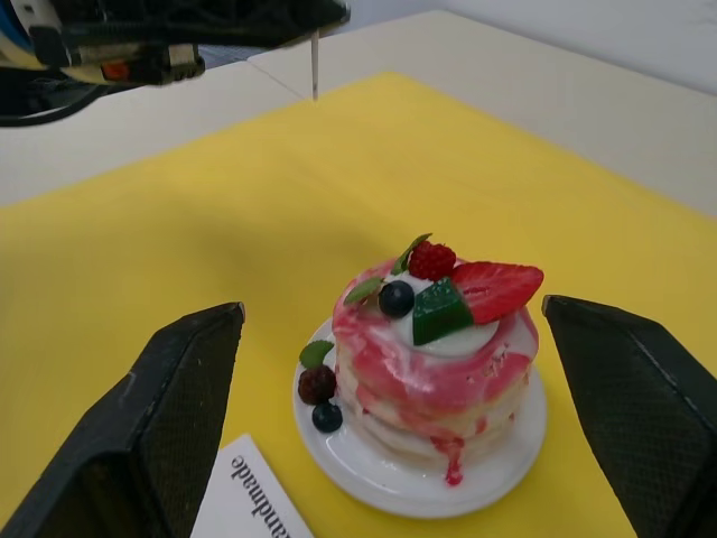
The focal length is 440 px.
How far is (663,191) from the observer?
369 millimetres

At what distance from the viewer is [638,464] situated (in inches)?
2.73

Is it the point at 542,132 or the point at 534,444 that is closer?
the point at 534,444

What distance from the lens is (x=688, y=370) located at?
0.209 feet

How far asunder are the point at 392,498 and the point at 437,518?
0.064 ft

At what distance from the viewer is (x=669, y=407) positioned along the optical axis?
0.205 feet

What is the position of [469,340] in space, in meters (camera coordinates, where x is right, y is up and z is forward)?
(0.041, -0.027, 0.161)

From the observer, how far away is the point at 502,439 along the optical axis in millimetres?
186

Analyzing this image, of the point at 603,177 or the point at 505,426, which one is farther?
the point at 603,177

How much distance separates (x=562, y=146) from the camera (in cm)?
42.2

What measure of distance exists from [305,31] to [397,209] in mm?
199

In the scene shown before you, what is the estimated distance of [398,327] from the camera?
0.170m

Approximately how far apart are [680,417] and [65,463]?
0.082m

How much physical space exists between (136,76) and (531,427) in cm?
22.3

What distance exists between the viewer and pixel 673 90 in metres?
0.528

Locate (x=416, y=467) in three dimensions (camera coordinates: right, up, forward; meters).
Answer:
(0.024, -0.085, 0.184)

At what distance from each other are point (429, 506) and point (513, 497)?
41mm

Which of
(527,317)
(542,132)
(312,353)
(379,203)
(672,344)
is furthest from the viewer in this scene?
(542,132)

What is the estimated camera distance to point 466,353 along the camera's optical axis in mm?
160

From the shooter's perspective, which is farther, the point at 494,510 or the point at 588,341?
the point at 494,510

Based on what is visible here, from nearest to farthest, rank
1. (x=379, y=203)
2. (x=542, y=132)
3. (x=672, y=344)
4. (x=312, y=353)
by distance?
(x=672, y=344), (x=312, y=353), (x=379, y=203), (x=542, y=132)

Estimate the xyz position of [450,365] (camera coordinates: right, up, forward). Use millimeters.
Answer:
(33, -36, 159)
